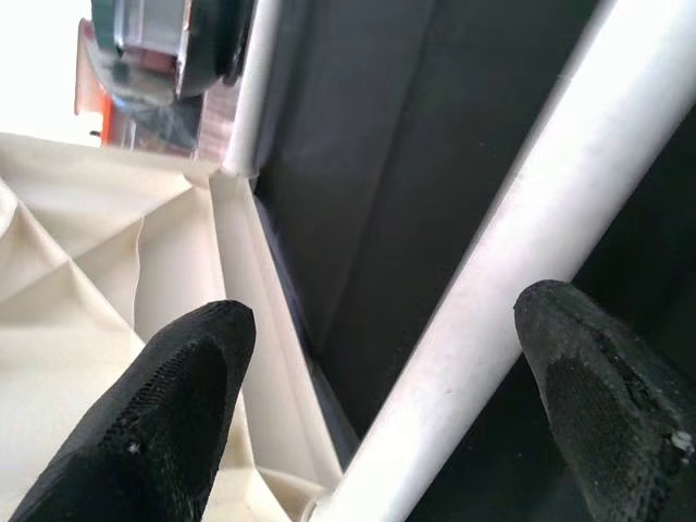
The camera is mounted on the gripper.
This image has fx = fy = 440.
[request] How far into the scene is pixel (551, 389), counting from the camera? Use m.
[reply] 0.085m
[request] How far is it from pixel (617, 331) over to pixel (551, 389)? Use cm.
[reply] 1.9cm
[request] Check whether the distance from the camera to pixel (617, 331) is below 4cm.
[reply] no
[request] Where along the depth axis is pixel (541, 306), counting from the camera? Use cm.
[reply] 8.9cm
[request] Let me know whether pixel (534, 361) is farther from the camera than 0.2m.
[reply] no
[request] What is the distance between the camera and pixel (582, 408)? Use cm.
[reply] 7.4cm
